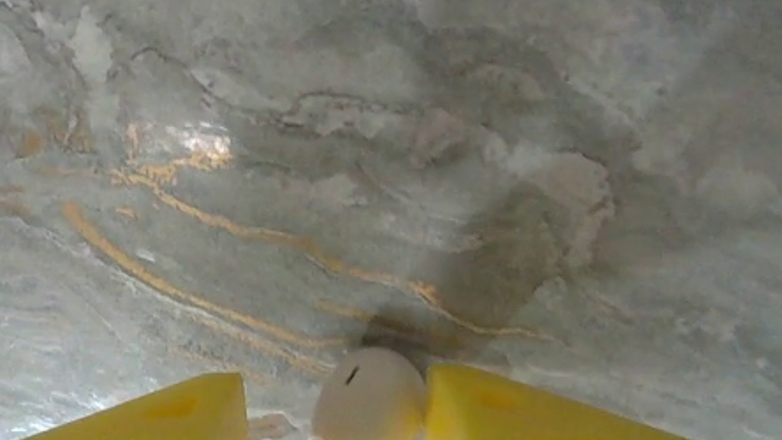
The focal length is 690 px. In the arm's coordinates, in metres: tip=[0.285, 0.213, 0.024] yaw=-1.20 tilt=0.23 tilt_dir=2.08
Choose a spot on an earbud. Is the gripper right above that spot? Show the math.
Earbud: pixel (361, 414)
Where the gripper would land: (335, 401)
Offset right in the image ≈ 0.004 m
Offset up in the image ≈ 0.000 m
Image right, in the arm's axes = (cos(yaw), sin(yaw)) = (cos(-1.20), sin(-1.20)) = (0.362, -0.932)
Image up, in the arm's axes = (-sin(yaw), cos(yaw)) = (0.932, 0.362)
Move = offset right × image right + offset up × image up = 0.004 × (0.362, -0.932) + 0.000 × (0.932, 0.362) = (0.001, -0.004) m
Target = tip + move = (0.285, 0.213) + (0.001, -0.004) = (0.286, 0.209) m
Distance to move = √(0.001² + (-0.004)²) = 0.004 m
Lined up (within 0.02 m)? 0.004 < 0.02, so yes
